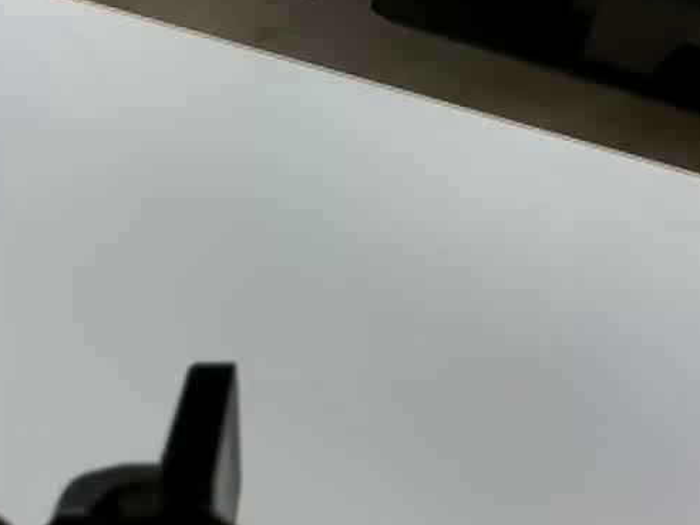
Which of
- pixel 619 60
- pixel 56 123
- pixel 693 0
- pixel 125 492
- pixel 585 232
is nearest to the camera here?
pixel 125 492

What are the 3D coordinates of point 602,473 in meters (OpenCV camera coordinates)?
(0.144, 0.121, 0.597)

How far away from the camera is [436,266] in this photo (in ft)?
1.988

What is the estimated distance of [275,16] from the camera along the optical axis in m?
1.469

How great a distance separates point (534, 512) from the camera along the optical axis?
60.5 centimetres

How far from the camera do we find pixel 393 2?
4.426 feet

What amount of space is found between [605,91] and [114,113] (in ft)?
2.975

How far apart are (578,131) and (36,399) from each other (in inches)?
36.98

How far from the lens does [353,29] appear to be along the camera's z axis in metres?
1.449

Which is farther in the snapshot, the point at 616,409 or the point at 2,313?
the point at 2,313

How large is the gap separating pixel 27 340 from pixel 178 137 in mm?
160

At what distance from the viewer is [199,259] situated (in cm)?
62.8

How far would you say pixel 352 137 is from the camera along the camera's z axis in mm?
610

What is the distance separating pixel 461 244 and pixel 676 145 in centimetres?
86.9

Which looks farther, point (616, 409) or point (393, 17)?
point (393, 17)

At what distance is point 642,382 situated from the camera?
0.591 metres

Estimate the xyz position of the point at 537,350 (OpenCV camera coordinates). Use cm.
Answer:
(10.7, 5.1, 59.9)

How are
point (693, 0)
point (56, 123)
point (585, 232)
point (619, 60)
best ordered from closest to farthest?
1. point (693, 0)
2. point (585, 232)
3. point (56, 123)
4. point (619, 60)

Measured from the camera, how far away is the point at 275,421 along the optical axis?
62.5 cm

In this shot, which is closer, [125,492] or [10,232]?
[125,492]

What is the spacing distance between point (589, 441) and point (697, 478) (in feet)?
0.205

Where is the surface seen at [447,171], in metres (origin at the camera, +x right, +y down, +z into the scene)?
(0.056, -0.052, 0.603)

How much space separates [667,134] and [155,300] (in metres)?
0.938
